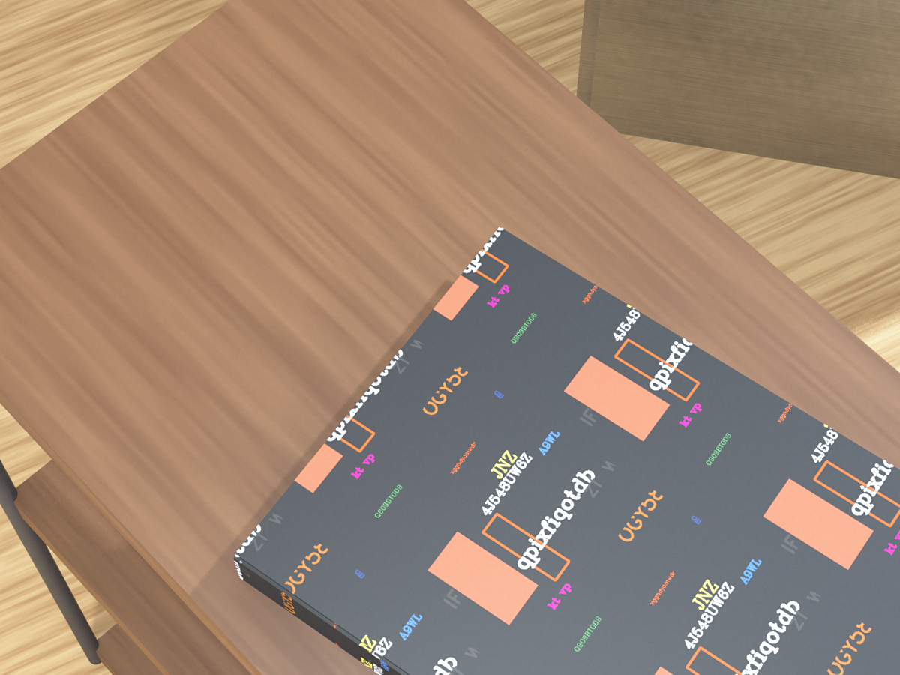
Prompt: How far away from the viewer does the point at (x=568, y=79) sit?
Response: 108.9 cm

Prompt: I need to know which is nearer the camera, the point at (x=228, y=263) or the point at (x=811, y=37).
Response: The point at (x=228, y=263)

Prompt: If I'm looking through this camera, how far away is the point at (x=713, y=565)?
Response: 52.6 cm

